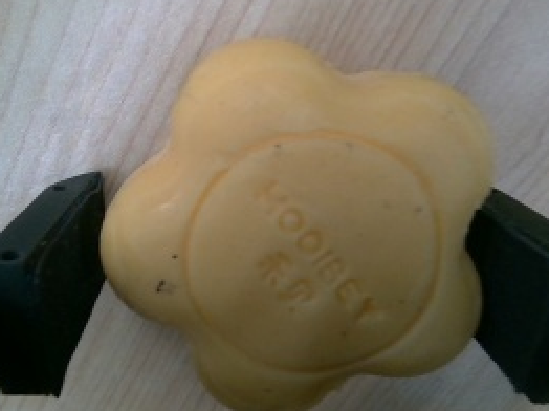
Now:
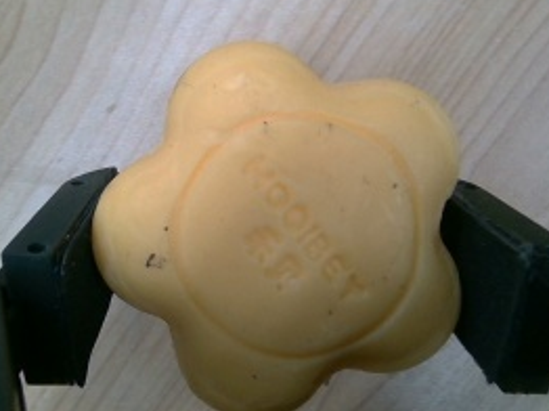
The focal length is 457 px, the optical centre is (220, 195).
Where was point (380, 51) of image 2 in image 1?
out of view
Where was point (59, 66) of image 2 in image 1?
out of view
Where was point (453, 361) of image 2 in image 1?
hidden
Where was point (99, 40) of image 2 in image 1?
out of view
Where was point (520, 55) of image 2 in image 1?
out of view
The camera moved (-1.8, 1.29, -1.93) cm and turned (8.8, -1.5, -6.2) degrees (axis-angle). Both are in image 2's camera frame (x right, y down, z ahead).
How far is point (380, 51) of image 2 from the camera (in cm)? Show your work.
In image 1: out of view, so can't triangulate
Estimated depth ≈ 11.3 cm
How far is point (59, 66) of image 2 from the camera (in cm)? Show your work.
In image 1: out of view, so can't triangulate
Estimated depth ≈ 11.9 cm
